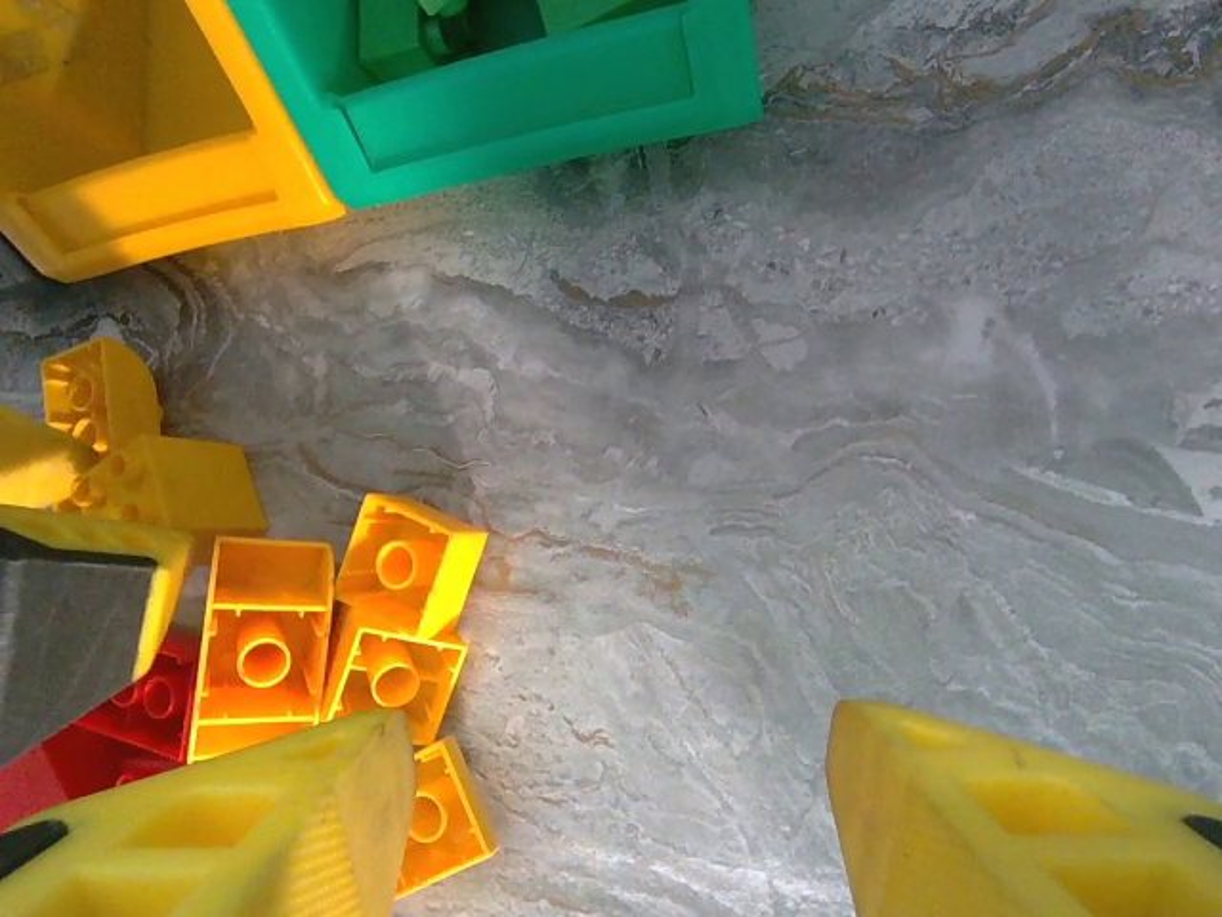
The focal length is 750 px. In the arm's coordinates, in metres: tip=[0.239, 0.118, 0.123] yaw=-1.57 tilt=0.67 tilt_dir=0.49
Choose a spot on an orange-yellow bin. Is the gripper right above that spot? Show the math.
Orange-yellow bin: at (107, 186)
Where the gripper would land: (767, 647)
Error right in the image ≈ -0.185 m
Error up in the image ≈ 0.139 m
Image right, in the arm's axes = (cos(yaw), sin(yaw)) = (cos(-1.57), sin(-1.57)) = (0.001, -1.000)
Image up, in the arm's axes = (-sin(yaw), cos(yaw)) = (1.000, 0.001)
Move = error right · image right + error up · image up = -0.185 · (0.001, -1.000) + 0.139 · (1.000, 0.001) = (0.139, 0.185) m
Target = tip + move = (0.239, 0.118) + (0.139, 0.185) = (0.378, 0.303) m
Length of the move = √(0.139² + 0.185²) = 0.231 m
Lined up (within 0.02 m)? 0.231 ≥ 0.02, so no
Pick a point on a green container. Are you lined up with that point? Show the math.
Green container: at (659, 75)
Where the gripper would land: (767, 647)
Error right in the image ≈ -0.012 m
Error up in the image ≈ 0.137 m
Image right, in the arm's axes = (cos(yaw), sin(yaw)) = (cos(-1.57), sin(-1.57)) = (0.001, -1.000)
Image up, in the arm's axes = (-sin(yaw), cos(yaw)) = (1.000, 0.001)
Move = error right · image right + error up · image up = -0.012 · (0.001, -1.000) + 0.137 · (1.000, 0.001) = (0.137, 0.012) m
Target = tip + move = (0.239, 0.118) + (0.137, 0.012) = (0.376, 0.130) m
Length of the move = √(0.137² + 0.012²) = 0.138 m
Lined up (within 0.02 m)? 0.138 ≥ 0.02, so no
